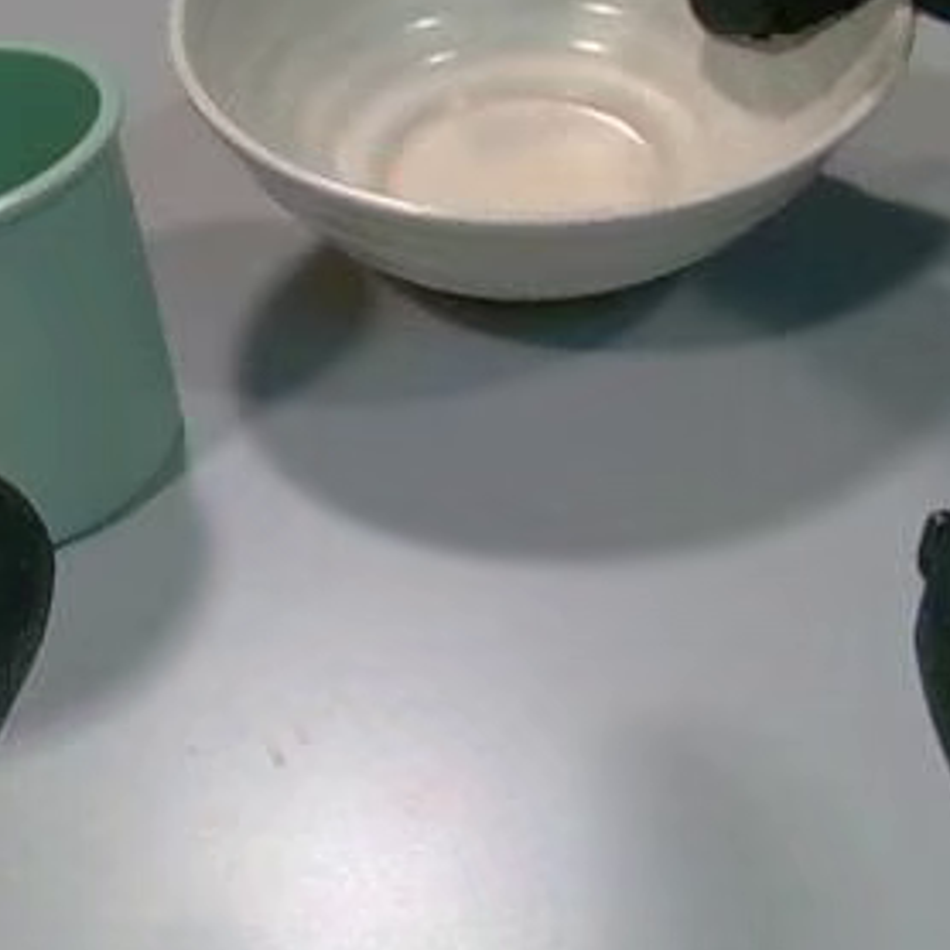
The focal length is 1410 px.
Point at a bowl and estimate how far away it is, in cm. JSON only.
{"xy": [442, 42], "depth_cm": 38.2}
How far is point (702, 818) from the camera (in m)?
0.233
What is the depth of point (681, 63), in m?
0.367
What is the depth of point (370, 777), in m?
0.246
